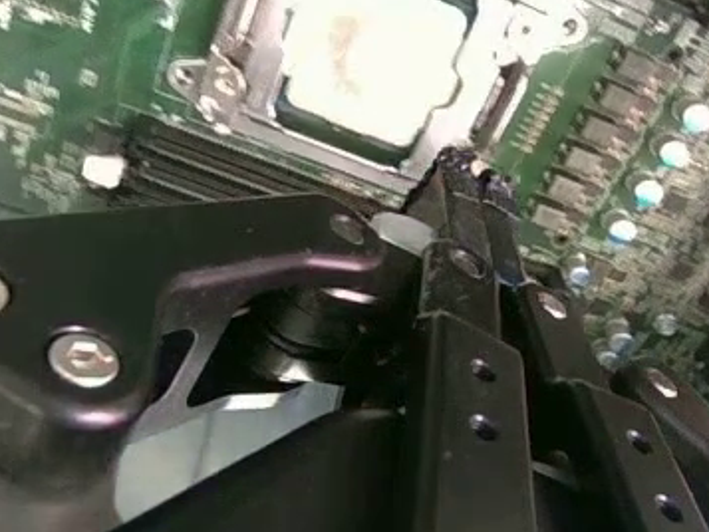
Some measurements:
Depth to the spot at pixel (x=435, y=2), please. 20.4 cm
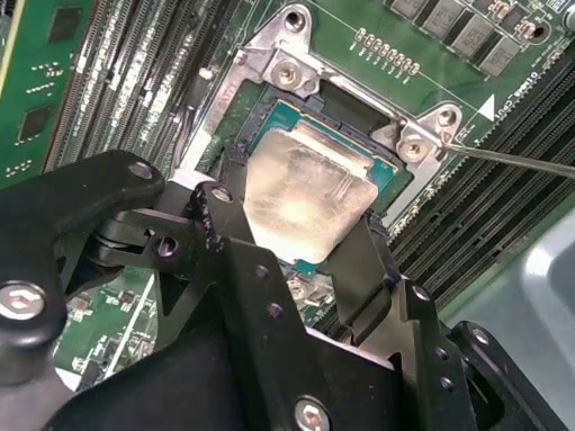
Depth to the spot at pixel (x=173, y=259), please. 10.4 cm
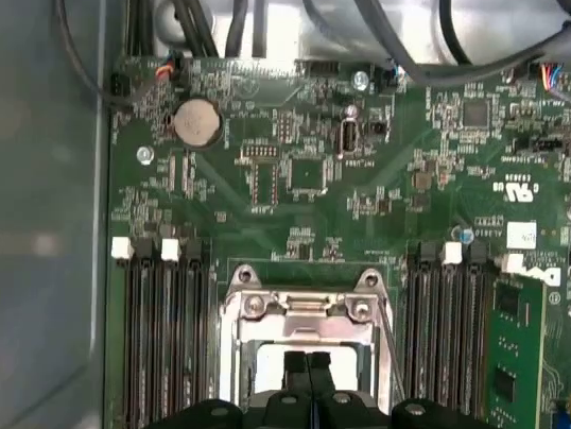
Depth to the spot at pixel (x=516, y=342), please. 16.4 cm
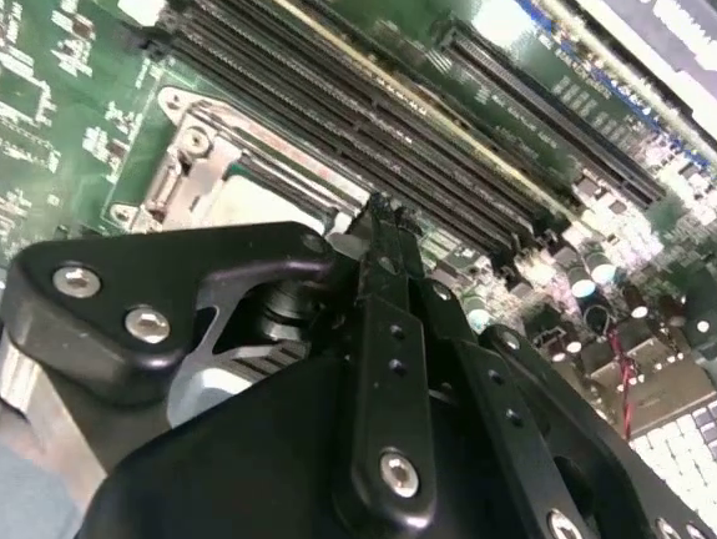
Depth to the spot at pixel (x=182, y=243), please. 8.8 cm
